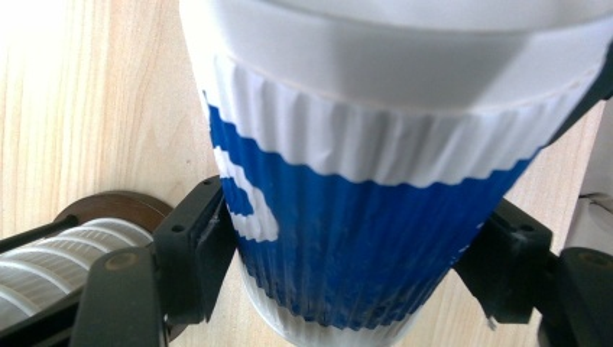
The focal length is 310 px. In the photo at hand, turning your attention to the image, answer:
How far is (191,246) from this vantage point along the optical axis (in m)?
0.069

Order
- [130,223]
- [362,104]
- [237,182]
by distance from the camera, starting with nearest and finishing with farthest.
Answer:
1. [362,104]
2. [237,182]
3. [130,223]

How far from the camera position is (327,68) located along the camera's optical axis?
39 millimetres

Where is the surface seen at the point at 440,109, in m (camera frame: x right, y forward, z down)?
(0.017, 0.040, -0.008)

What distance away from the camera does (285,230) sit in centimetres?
6.0

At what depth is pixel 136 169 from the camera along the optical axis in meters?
0.200

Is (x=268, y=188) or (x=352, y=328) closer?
(x=268, y=188)

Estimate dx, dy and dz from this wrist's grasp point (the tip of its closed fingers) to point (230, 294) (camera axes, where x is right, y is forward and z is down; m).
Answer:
(-0.060, 0.093, 0.072)

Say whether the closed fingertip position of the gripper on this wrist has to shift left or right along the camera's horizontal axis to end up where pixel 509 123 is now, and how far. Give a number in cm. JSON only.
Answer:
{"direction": "right", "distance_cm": 1.8}

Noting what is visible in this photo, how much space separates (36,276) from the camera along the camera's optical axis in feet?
0.417

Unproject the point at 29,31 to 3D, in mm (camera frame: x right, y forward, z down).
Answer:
(-172, 193, -88)

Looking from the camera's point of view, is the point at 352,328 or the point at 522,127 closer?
the point at 522,127

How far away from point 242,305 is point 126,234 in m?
0.085

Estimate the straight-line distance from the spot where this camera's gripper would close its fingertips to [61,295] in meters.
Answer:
0.117

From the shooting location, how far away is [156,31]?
18.8 cm

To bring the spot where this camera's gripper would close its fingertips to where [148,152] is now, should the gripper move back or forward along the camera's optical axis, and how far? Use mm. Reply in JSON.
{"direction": "forward", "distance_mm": 84}

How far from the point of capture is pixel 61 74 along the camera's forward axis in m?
0.195

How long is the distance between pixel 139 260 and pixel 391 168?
0.054 metres

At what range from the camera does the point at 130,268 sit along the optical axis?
0.062 meters

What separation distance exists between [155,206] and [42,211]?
8.5 cm

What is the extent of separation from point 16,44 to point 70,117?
2.14 inches

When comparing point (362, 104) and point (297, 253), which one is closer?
point (362, 104)

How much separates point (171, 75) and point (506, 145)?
0.192 m

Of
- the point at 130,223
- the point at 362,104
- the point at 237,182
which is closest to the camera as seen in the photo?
the point at 362,104

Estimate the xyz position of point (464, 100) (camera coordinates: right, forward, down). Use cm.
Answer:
(2.0, 4.0, -0.9)

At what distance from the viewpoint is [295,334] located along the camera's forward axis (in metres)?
0.087
